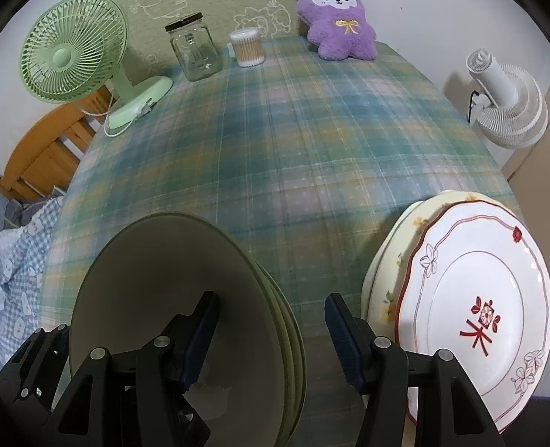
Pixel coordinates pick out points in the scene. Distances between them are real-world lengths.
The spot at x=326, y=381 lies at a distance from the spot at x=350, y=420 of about 0.041 m.
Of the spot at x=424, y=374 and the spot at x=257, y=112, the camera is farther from the spot at x=257, y=112.
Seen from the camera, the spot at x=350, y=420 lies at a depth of 0.112 m.
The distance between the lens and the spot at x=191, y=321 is 0.084 m.
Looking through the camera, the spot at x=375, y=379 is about 0.058 m away.
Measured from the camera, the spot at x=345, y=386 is 0.126 m away.
